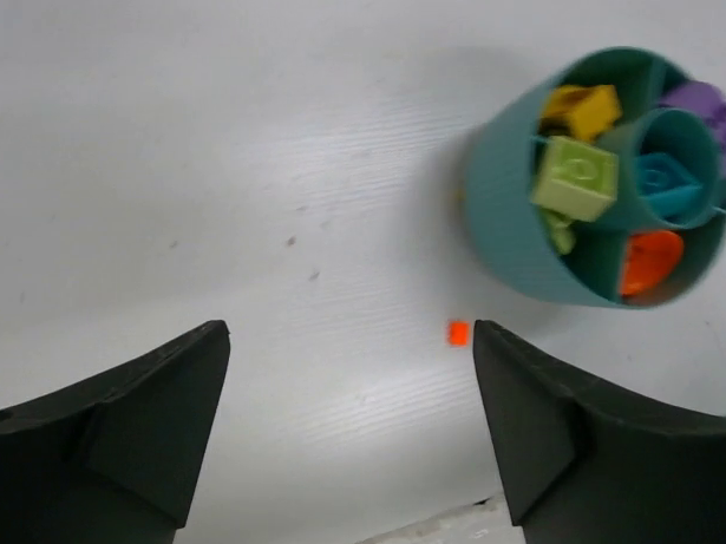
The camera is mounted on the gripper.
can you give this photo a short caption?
gripper over a white table with a teal organizer
Looking at this photo, what's the depth of the surface at (96, 94)? Roughly is fine.
27 centimetres
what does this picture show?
two dark gripper fingers reach over a white surface, with a small orange piece near the right one and a teal divided container of colorful toy bricks and other pieces at the upper right.
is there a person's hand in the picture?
no, there's no hand in view
